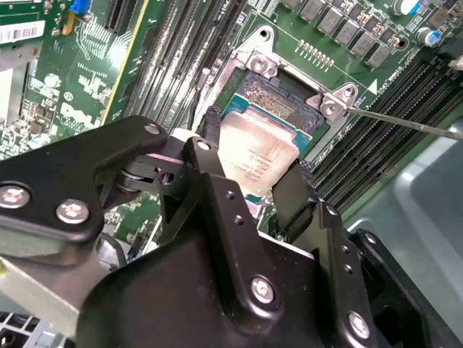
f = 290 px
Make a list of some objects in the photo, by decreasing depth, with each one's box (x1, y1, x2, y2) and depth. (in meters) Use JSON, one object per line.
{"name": "green circuit board", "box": [0, 0, 462, 242], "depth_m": 0.164}
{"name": "green motherboard", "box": [0, 0, 463, 245], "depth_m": 0.159}
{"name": "black RAM slot", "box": [105, 0, 137, 36], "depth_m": 0.137}
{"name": "cylindrical capacitor", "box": [416, 27, 441, 47], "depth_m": 0.134}
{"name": "metal rod", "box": [347, 107, 463, 140], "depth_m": 0.114}
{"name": "green circuit board", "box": [0, 0, 67, 48], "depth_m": 0.110}

